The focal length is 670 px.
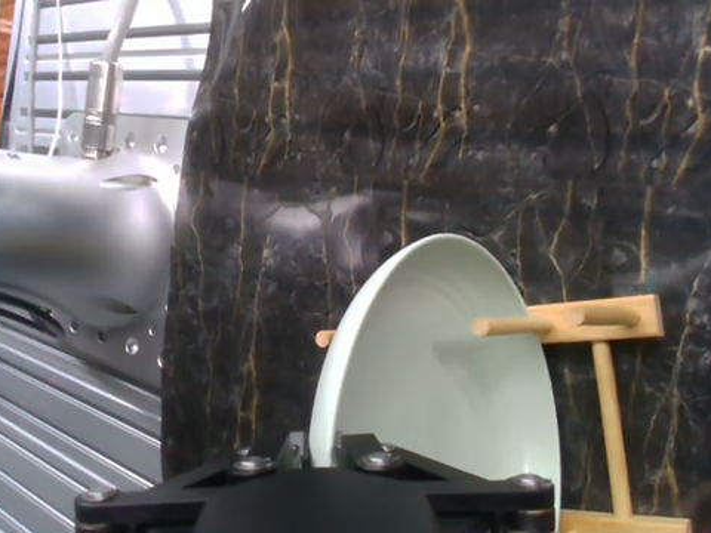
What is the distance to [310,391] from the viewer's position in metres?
0.49

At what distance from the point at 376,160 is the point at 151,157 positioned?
236mm

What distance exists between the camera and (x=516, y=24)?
0.41 metres

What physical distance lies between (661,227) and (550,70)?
0.11m

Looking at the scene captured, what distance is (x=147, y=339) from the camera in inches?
23.04

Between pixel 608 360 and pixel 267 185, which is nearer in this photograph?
pixel 608 360

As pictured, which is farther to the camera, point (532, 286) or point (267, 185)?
point (267, 185)

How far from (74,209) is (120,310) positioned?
105 mm

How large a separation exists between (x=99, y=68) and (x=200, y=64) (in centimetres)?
8.8

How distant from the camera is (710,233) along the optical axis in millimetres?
348

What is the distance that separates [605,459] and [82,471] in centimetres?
49.3

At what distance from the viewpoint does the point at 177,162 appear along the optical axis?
0.58 meters

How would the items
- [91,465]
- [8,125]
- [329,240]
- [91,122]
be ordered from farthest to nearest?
[8,125]
[91,465]
[91,122]
[329,240]

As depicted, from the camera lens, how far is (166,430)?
568 mm

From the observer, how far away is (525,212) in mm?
402

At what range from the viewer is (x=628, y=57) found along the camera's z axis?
37.2 cm

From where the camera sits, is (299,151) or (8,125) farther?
(8,125)

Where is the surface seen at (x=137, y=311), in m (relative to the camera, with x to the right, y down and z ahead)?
(-0.191, 0.039, 0.578)

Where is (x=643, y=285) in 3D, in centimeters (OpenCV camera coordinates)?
(15.3, 1.0, 36.5)

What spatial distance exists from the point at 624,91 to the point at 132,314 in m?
0.42

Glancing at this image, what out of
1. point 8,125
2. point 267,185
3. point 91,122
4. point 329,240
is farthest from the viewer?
point 8,125

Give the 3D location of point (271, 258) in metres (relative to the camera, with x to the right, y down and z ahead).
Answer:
(-0.065, -0.006, 0.513)

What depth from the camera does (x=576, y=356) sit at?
0.38 meters
